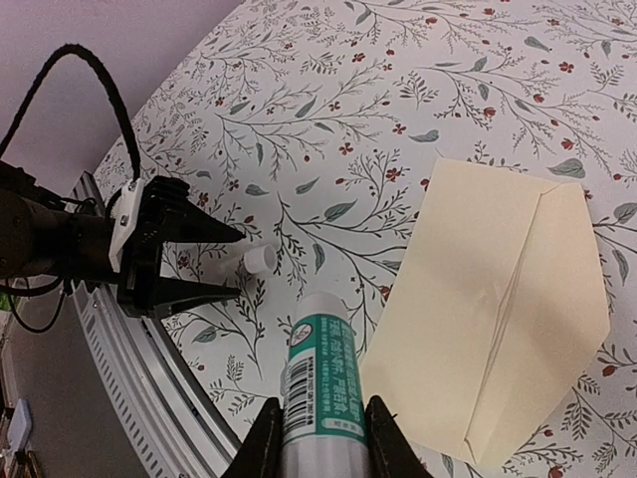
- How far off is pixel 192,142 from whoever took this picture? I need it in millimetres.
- 436 millimetres
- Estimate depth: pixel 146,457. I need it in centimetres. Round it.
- 29 centimetres
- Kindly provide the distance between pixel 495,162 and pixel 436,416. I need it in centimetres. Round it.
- 20 centimetres
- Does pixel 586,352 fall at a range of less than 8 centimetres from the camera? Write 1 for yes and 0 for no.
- 0
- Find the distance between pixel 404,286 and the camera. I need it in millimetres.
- 249 millimetres
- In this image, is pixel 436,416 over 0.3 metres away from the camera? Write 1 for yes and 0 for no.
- 0
